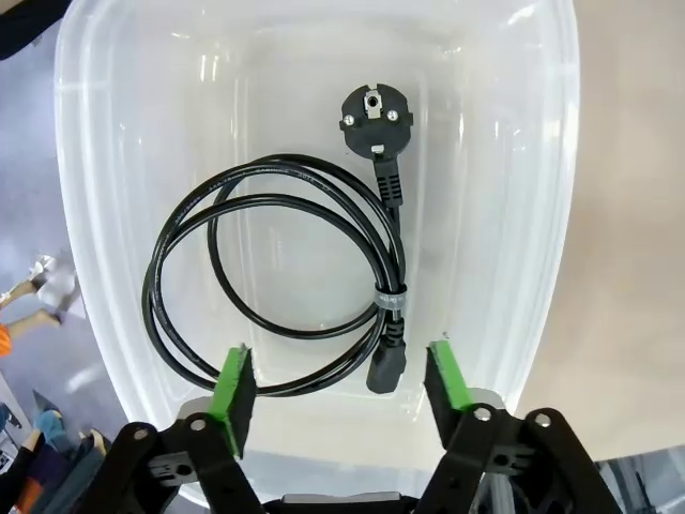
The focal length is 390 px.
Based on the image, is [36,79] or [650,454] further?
[36,79]

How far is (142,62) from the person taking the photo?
0.544 ft

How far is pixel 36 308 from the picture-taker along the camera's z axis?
5.523ft

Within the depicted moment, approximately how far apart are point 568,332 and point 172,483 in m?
0.28

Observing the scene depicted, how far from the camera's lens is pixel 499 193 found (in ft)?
0.76

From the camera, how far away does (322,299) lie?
0.27 m

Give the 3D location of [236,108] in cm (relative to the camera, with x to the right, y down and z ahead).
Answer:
(-6.6, -9.8, 22.6)

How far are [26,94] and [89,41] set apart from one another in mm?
1778

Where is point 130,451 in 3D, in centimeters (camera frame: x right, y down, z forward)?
(-5.7, 5.0, 8.5)

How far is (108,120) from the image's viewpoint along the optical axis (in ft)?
0.52

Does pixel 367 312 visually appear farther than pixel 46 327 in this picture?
No

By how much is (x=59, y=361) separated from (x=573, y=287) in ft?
8.13

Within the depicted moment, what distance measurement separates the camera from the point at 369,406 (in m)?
0.31

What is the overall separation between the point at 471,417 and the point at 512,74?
198 mm

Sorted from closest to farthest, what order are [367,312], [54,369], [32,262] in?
[367,312]
[32,262]
[54,369]

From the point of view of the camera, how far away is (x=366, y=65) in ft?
0.68

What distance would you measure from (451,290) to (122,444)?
0.22 m

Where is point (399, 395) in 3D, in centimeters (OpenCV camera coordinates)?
(4.8, 10.7, 30.3)

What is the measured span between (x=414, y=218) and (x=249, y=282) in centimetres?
12.5

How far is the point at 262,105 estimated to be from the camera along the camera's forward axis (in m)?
0.22

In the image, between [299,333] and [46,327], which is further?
[46,327]

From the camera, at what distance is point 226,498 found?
0.07m

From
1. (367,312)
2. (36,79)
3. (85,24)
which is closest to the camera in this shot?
(85,24)
